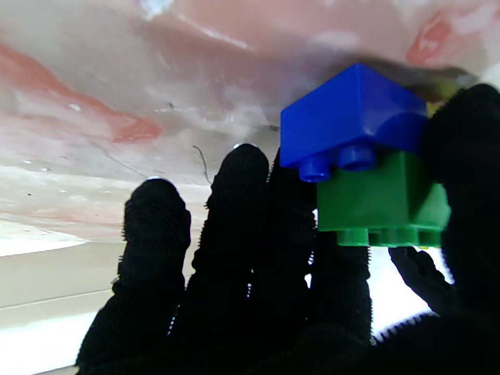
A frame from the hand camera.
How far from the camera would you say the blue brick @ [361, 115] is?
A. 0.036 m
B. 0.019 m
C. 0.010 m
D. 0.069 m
D
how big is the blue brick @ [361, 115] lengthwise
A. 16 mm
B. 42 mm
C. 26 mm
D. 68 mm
B
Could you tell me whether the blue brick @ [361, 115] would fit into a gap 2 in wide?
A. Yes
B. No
A
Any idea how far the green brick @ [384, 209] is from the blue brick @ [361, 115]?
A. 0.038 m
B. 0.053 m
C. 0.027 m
C
